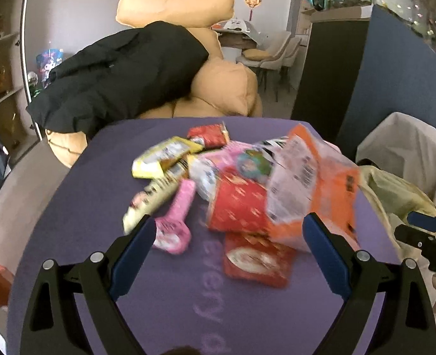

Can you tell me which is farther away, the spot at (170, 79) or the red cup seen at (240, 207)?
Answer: The spot at (170, 79)
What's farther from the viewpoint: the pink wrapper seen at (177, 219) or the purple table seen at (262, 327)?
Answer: The pink wrapper
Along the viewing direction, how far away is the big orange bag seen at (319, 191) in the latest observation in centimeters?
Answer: 21.4 centimetres
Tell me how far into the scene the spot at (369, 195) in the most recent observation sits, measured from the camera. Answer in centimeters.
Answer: 26.3 centimetres
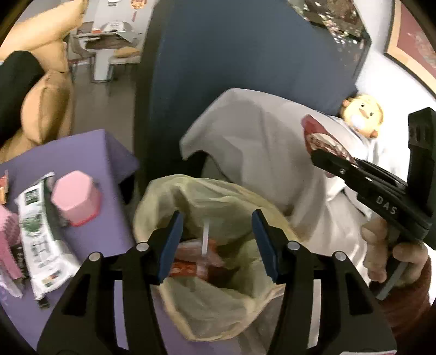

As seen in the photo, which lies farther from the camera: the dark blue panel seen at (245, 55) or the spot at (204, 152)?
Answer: The spot at (204, 152)
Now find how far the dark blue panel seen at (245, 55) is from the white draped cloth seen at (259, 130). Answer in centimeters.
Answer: 18.5 centimetres
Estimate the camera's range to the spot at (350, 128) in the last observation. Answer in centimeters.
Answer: 54.3 centimetres
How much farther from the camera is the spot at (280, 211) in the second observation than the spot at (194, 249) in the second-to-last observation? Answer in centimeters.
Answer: 5.1 centimetres
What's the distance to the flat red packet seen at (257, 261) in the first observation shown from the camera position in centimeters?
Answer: 17.4 centimetres
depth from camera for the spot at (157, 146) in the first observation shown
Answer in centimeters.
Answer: 30.5 centimetres
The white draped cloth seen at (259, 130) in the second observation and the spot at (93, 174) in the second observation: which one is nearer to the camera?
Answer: The spot at (93, 174) in the second observation
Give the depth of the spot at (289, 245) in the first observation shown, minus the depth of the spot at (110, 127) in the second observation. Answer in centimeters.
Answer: -101.6 centimetres
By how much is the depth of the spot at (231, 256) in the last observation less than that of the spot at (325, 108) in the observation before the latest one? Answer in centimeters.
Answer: 28.0 centimetres
